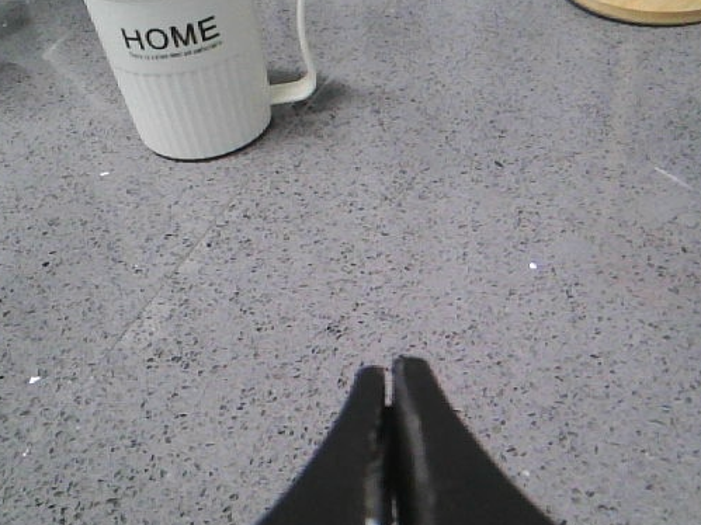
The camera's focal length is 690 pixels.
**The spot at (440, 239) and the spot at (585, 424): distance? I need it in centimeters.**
10.6

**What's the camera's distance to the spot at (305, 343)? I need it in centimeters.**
27.5

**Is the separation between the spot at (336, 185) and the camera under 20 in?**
Yes

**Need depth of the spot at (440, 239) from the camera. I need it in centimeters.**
31.0

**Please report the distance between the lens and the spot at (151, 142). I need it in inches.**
14.6

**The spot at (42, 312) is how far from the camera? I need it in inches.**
11.9

